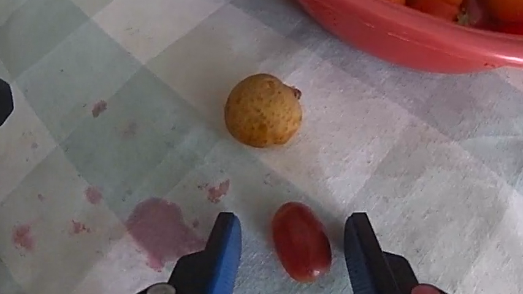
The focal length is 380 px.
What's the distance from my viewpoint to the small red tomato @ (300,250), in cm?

11.4 centimeters

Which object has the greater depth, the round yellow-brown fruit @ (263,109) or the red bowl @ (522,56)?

the round yellow-brown fruit

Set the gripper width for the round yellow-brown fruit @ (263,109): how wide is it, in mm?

27 millimeters

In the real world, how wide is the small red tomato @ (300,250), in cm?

1.8 centimeters

